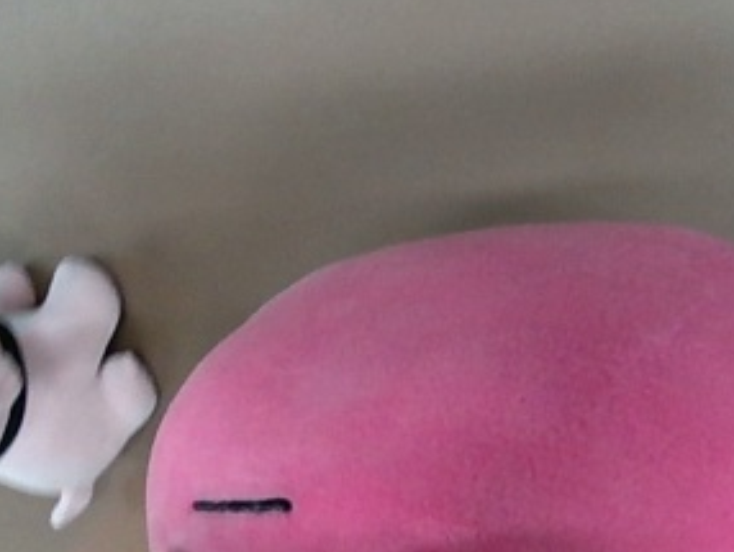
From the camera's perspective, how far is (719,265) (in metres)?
0.216

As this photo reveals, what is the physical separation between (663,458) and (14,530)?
54.1 cm

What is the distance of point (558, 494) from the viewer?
0.169 metres

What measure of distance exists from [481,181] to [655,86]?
3.23 inches

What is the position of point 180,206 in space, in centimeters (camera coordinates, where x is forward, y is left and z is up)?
(49.9, 9.2, 3.4)

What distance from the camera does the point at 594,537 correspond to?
0.545ft

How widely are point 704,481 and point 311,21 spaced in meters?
0.317

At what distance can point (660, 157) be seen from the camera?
0.398 metres

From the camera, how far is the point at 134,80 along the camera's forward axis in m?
0.490

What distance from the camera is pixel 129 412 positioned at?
521mm

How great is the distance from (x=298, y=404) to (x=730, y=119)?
0.260 metres

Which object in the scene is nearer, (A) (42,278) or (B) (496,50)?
(B) (496,50)

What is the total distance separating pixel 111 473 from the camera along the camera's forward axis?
0.573m

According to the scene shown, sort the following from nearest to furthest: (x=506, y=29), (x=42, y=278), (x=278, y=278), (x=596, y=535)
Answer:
(x=596, y=535) < (x=506, y=29) < (x=278, y=278) < (x=42, y=278)

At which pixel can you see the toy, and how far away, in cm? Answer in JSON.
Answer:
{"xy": [591, 481], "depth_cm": 17.1}

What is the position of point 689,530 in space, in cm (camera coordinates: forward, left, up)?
(17.0, -5.7, -4.5)

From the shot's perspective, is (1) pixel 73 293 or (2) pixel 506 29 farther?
(1) pixel 73 293

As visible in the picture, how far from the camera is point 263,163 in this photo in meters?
0.473
